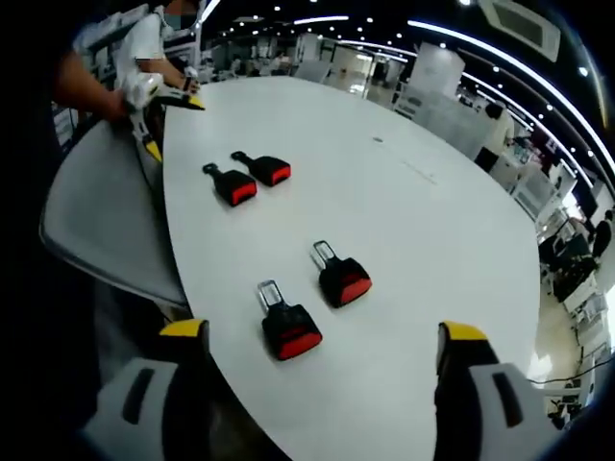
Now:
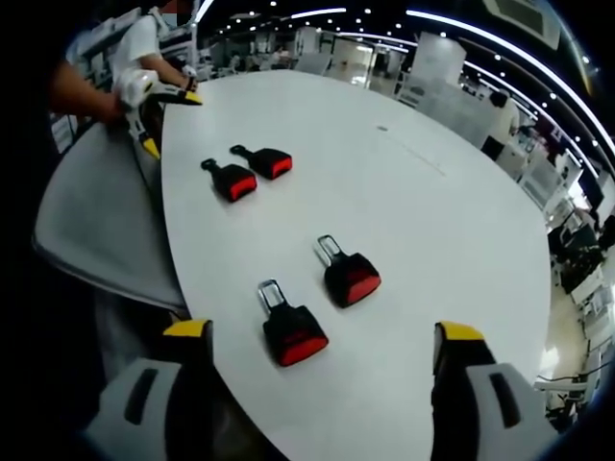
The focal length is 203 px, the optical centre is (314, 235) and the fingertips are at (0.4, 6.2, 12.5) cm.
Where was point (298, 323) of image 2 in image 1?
[294, 320]
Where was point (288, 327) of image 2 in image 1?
[285, 324]
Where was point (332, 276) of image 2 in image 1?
[327, 278]
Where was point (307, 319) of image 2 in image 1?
[302, 317]
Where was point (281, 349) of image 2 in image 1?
[278, 344]
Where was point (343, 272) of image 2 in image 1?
[337, 275]
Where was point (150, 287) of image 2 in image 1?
[153, 284]
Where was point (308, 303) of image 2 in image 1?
[304, 303]
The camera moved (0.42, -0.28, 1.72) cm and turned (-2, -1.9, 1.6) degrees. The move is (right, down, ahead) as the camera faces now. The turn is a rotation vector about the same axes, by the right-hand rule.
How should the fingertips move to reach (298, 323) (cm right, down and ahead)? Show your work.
Match in image 1: (294, 320)
Lens distortion: small
Without the rotation = (294, 320) rotated by (2, 1.9, -1.6) degrees = (303, 312)
Parallax in y = 312 − 323 = -11 px
Pixels from centre = 312 − 235 = 77 px
Depth = (focal length × move down − pixels from centre × move ahead) / parallax = (203 × (-0.28) − 77 × 1.72) / (-11) = (-56.84 − 132.44) / (-11) = -189.28 / (-11) = 17.2 cm
Right of the camera ≈ -1.5 cm
Down from the camera ≈ 8.0 cm
Offset = (right, down, depth) − fingertips = (-1.5, 8.0, 17.2) − (0.4, 6.2, 12.5) = (-1.9, 1.8, 4.7) cm
Is that point where the fingertips would close? no
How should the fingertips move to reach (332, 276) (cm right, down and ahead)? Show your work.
Match in image 1: (327, 278)
Lens distortion: small
Without the rotation = (327, 278) rotated by (2, 1.9, -1.6) degrees = (335, 270)
Parallax in y = 270 − 276 = -6 px, too small to triangulate
Depth by eye ≈ 21.1 cm
Right of the camera = (x − centre x) × depth / focal length = (332 − 314) × 21.1 / 203 = 1.9 cm
Down from the camera = (y − centre y) × depth / focal length = (276 − 235) × 21.1 / 203 = 4.3 cm
Offset = (right, down, depth) − fingertips = (1.9, 4.3, 21.1) − (0.4, 6.2, 12.5) = (1.5, -1.9, 8.6) cm
Is that point where the fingertips would close? no
